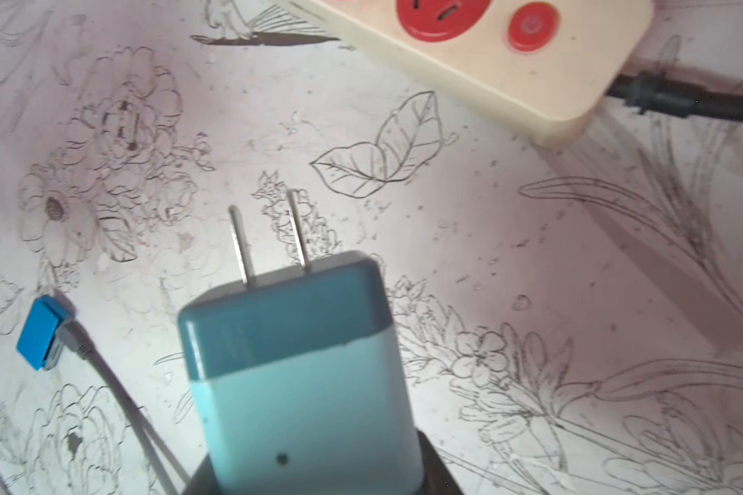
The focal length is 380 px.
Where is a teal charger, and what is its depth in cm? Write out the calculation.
Pixel: (289, 340)
Opposite edges: (190, 387), (397, 343)
Apparent span = sqrt((397 - 190)^2 + (387 - 343)^2) = 212 px
Actual span: about 4.0 cm
Depth = focal length * actual span / apparent span = 380 * 4.0 / 212 = 7.2 cm
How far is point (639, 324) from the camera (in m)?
0.138
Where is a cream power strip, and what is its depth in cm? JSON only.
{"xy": [510, 26], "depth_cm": 13.3}
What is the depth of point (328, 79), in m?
0.196
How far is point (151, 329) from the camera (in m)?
0.233
